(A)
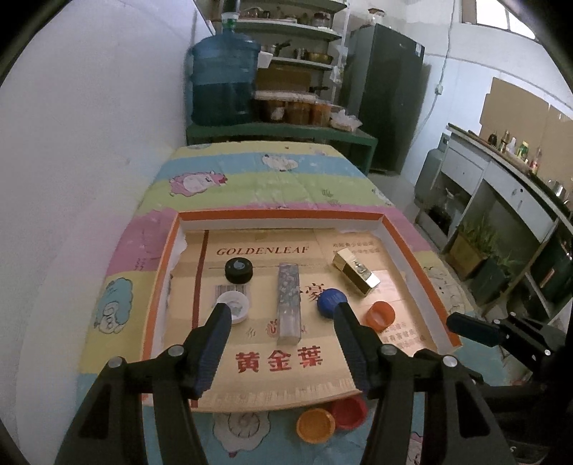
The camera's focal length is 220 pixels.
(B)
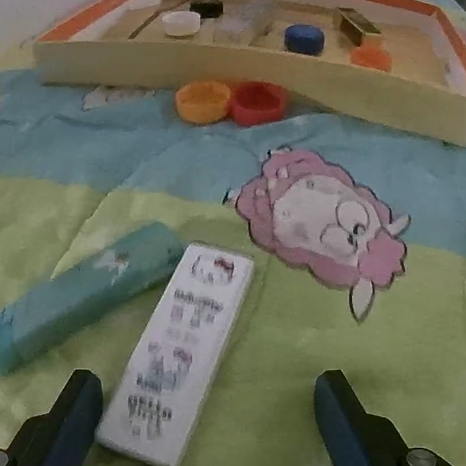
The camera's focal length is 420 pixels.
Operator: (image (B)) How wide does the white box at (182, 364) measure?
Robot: 26mm
